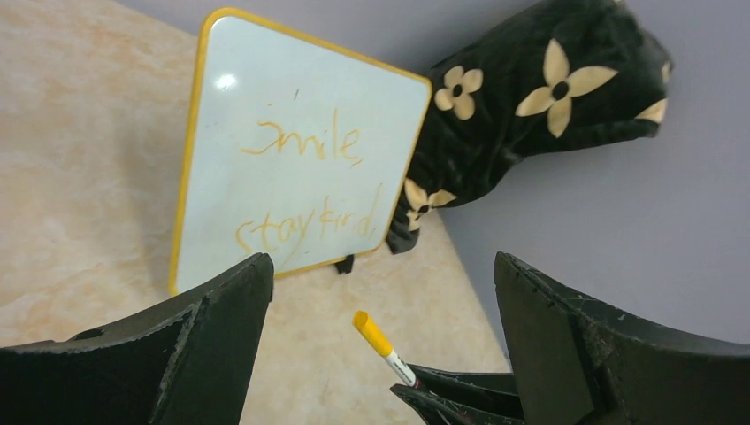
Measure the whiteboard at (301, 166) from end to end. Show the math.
Actual size ≈ 27.5 cm
Endpoints: (288, 273), (318, 40)
Apparent size = sqrt((318 - 288)^2 + (273 - 40)^2) = 235 px
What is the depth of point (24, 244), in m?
0.332
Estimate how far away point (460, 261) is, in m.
0.902
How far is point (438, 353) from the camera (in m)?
0.664
